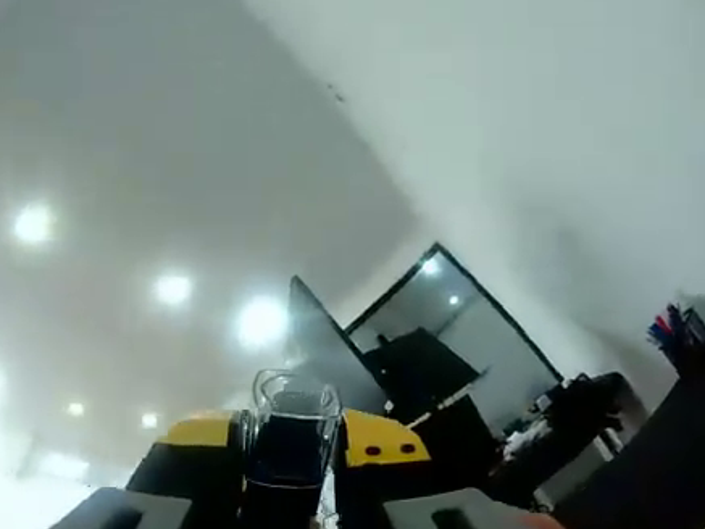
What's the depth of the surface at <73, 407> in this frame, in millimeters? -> That's 1925 mm.
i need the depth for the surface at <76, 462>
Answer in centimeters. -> 233.5 cm, roughly.
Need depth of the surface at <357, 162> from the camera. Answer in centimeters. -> About 195.4 cm from the camera.
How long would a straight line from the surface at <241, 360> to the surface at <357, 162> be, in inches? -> Straight line: 69.9 in.
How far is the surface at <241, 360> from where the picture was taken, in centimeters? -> It's 258.4 cm away.
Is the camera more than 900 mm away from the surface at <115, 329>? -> yes
